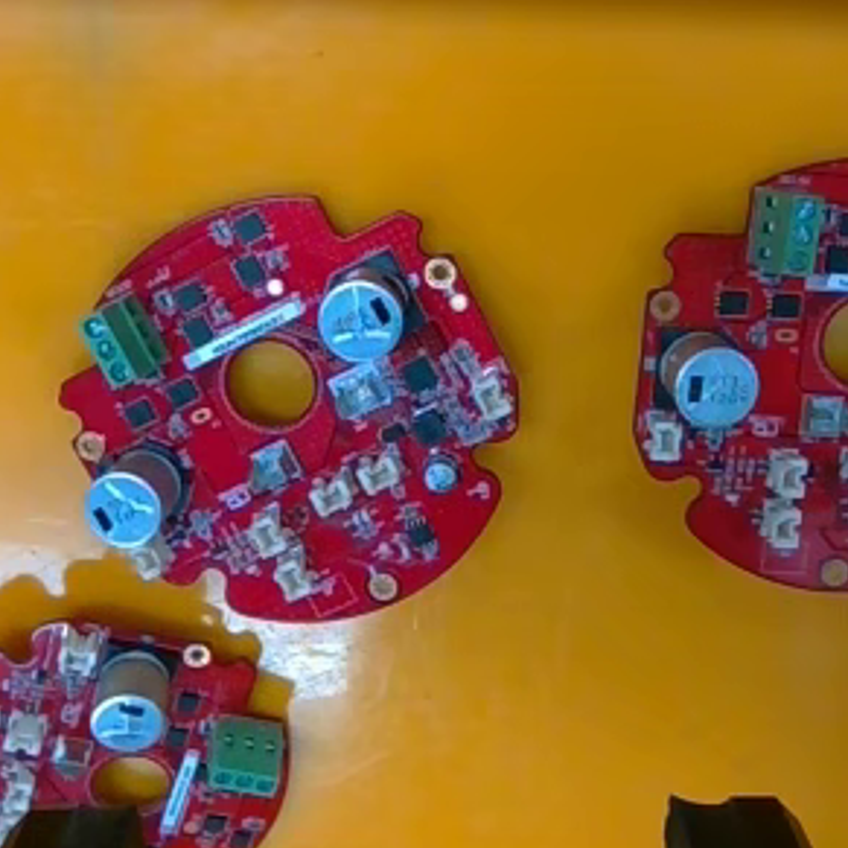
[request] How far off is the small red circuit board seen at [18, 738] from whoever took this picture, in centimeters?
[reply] 25.7 cm.
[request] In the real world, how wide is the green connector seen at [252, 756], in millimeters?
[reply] 16 mm.
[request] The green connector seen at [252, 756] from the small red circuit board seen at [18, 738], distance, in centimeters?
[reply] 5.3 cm.
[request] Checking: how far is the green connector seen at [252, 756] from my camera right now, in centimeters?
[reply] 26.5 cm.
